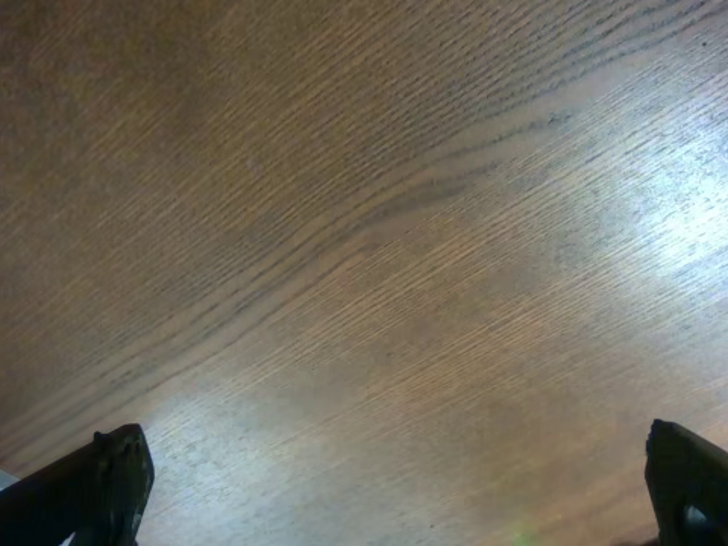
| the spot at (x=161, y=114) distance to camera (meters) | 0.20 |
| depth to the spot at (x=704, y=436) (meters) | 0.29 |
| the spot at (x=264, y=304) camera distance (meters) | 0.24 |
